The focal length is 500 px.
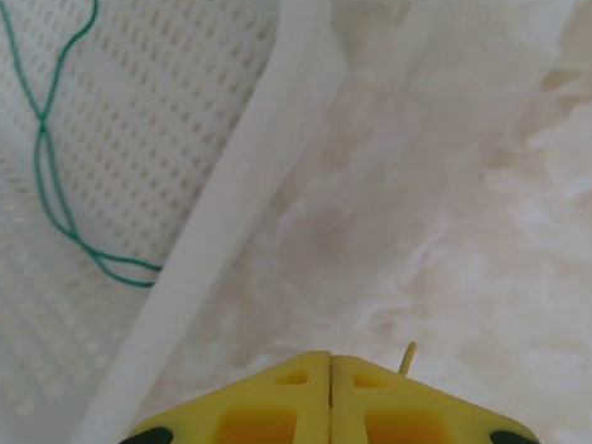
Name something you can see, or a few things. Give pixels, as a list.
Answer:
- dark green cable (43,125)

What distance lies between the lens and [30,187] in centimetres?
34.2

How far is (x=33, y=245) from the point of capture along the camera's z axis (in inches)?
12.28

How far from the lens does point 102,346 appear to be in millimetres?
280

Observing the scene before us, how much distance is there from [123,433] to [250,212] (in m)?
0.11

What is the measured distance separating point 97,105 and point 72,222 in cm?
7.8

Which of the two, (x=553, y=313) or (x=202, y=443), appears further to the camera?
(x=553, y=313)

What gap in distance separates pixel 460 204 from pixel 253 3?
0.455 ft

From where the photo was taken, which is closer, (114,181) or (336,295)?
(336,295)

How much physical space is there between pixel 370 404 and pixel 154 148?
24.8 centimetres

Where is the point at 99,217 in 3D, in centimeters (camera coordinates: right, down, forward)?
(-12.6, -0.3, 32.6)

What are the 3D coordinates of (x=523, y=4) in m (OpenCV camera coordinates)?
(0.088, -0.084, 0.182)

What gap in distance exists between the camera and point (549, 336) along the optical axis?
19.8 centimetres

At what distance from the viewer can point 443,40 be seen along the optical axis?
200mm

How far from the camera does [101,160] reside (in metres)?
0.32

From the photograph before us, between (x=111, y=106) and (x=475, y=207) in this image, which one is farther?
(x=111, y=106)

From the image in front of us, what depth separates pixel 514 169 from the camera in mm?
194

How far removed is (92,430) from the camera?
19.1 centimetres
